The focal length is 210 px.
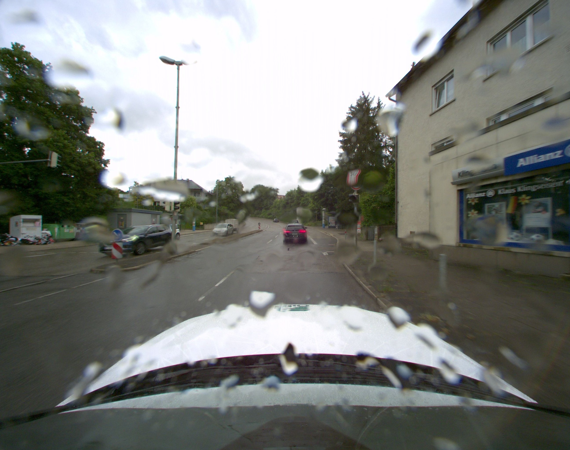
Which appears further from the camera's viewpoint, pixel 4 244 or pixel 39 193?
pixel 39 193

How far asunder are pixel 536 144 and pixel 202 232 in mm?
38628

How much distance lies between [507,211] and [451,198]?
1.46 m

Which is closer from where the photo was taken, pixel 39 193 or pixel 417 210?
pixel 417 210

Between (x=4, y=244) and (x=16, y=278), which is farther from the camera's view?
(x=4, y=244)

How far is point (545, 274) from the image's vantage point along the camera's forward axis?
465 centimetres

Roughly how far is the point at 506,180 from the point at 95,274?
494 inches

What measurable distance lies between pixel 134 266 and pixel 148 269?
49cm

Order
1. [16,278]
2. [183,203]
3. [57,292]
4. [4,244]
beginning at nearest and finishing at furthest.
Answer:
1. [57,292]
2. [16,278]
3. [4,244]
4. [183,203]

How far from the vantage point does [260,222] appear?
1468 inches

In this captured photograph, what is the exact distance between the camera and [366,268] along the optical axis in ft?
21.4

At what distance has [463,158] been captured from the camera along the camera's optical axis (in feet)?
21.6

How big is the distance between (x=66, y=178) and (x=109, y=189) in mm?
6593

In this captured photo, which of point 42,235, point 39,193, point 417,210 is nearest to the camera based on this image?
point 417,210

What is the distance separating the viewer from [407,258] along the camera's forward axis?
8.40 meters

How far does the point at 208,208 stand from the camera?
47085mm

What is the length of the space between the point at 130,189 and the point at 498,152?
6502 centimetres

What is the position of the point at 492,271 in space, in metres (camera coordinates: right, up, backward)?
(5.28, -1.20, -5.51)

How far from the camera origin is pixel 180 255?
34.7ft

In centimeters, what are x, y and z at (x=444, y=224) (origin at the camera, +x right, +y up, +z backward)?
(529, -3, -723)

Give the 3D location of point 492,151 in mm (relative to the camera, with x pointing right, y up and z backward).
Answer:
(5535, 1939, -5810)

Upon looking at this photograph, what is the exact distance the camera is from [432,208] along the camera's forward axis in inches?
304

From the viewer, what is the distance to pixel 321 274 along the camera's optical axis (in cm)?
660
